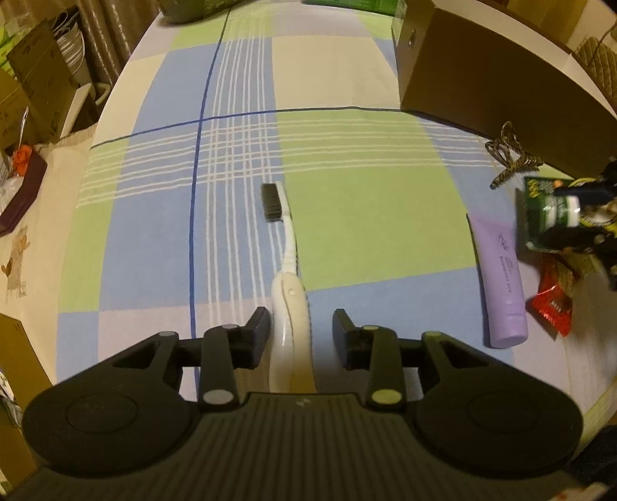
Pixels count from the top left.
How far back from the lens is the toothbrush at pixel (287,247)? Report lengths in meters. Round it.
0.19
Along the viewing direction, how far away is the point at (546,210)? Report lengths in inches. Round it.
7
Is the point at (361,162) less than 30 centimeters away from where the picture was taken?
yes
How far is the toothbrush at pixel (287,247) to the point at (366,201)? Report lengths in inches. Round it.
3
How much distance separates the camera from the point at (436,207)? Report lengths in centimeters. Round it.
22
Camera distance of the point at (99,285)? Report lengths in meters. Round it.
0.17
